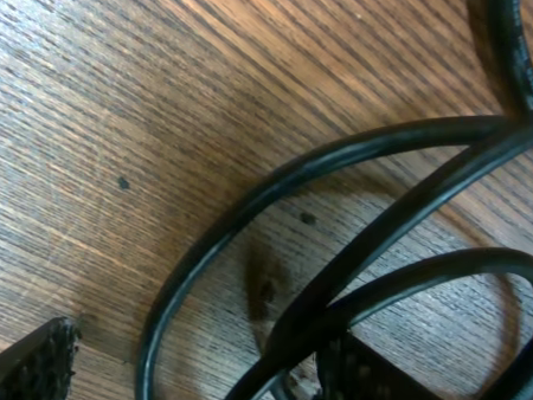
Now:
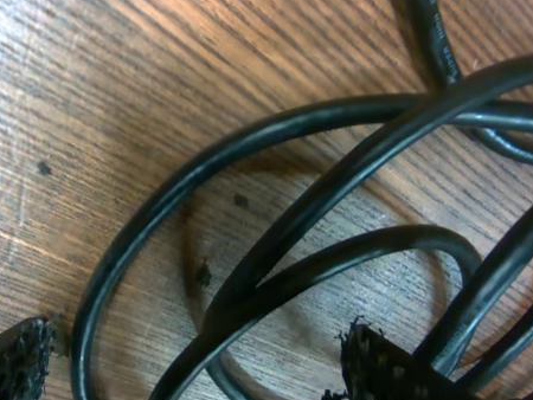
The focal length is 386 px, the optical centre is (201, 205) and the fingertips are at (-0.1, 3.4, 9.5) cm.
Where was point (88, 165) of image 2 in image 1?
[163, 180]
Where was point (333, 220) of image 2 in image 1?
[399, 240]
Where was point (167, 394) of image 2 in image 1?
out of view
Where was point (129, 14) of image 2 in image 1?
[211, 39]
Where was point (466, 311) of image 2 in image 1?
out of view
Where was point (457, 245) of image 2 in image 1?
out of view
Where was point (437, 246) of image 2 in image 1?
[510, 270]
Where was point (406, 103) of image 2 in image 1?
[486, 125]
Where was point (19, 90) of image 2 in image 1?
[105, 110]
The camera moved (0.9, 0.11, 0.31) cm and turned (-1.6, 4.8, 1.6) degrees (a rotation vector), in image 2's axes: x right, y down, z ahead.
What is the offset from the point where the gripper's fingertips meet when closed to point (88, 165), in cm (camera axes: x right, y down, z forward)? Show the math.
In image 1: (163, 180)
Lens distortion: small
With the camera's turn undone = (163, 180) rotated by (1.6, -4.8, -1.6) degrees = (129, 170)
Disparity in x = 129 − 88 = 41 px
Pixels from centre = 129 − 201 = -72 px
Depth = (focal length × move right − pixels from centre × move ahead) ÷ disparity = (386 × 0.9 − (-72) × 0.31) ÷ 41 = (347.4 − (-22.32)) ÷ 41 = 369.72 ÷ 41 = 9.0 cm
Right of the camera = (x − centre x) × depth ÷ focal length = (88 − 201) × 9.0 ÷ 386 = -2.6 cm
Down from the camera = (y − centre y) × depth ÷ focal length = (165 − 205) × 9.0 ÷ 386 = -0.9 cm
Offset = (right, down, depth) − fingertips = (-2.6, -0.9, 9.0) − (-0.1, 3.4, 9.5) = (-2.5, -4.3, -0.5) cm
Between the fingers? no
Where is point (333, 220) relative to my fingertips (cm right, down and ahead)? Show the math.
In image 1: (399, 240)
Lens distortion: small
With the camera's turn undone = (399, 240) rotated by (1.6, -4.8, -1.6) degrees = (360, 223)
Disparity in x = 360 − 333 = 27 px
Pixels from centre = 360 − 201 = 159 px
Depth = (focal length × move right − pixels from centre × move ahead) ÷ disparity = (386 × 0.9 − 159 × 0.31) ÷ 27 = (347.4 − 49.29) ÷ 27 = 298.11 ÷ 27 = 11.0 cm
Right of the camera = (x − centre x) × depth ÷ focal length = (333 − 201) × 11.0 ÷ 386 = 3.8 cm
Down from the camera = (y − centre y) × depth ÷ focal length = (220 − 205) × 11.0 ÷ 386 = 0.4 cm
Offset = (right, down, depth) − fingertips = (3.8, 0.4, 11.0) − (-0.1, 3.4, 9.5) = (3.9, -3.0, 1.5) cm
Between the fingers? no
